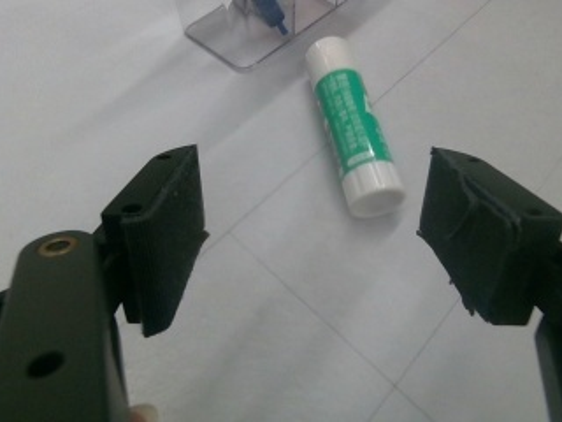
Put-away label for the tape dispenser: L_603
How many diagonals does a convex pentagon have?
A convex pentagon has five diagonals.

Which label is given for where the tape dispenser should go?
L_603

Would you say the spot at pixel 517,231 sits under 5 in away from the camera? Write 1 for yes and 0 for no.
1

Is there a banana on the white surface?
No, there isn't.

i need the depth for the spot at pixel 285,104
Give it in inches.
8.3 in

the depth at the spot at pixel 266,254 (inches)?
6.6 in

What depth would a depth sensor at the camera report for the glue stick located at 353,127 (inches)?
6.7 in

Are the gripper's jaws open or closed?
The gripper's jaws are open, with a gap between them.

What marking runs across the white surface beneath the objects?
Thin grey straight lines run across it, some of them meeting at corners.

